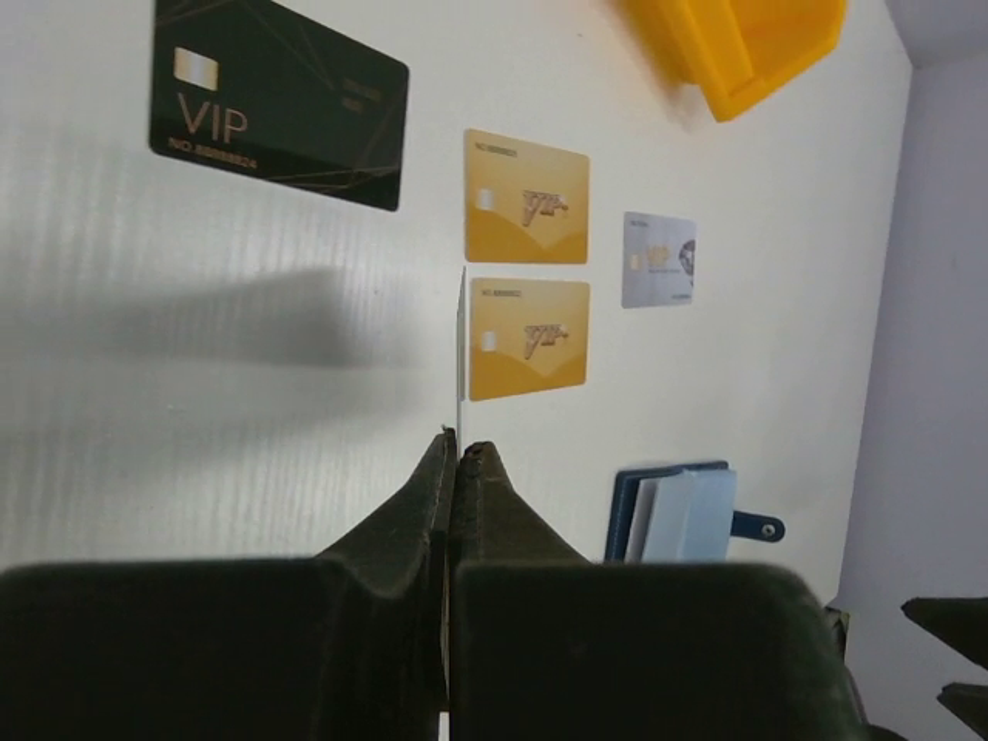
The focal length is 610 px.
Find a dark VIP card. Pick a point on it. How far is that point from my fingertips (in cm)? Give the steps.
Where the fingertips would meet: pixel (472, 454), depth ≈ 14.9 cm
Dark VIP card: pixel (263, 93), depth ≈ 18.4 cm
Forward = object depth − fingertip depth = 18.4 − 14.9 = 3.5 cm
Right of the fingertips ≈ -6.6 cm
Down from the fingertips ≈ -10.6 cm
Straight-line distance = √(forward² + right² + down²) = √(3.5² + (-6.6)² + (-10.6)²) = 13.0 cm
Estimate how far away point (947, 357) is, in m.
0.761
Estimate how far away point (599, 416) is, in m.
0.338
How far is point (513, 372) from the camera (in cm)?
28.2
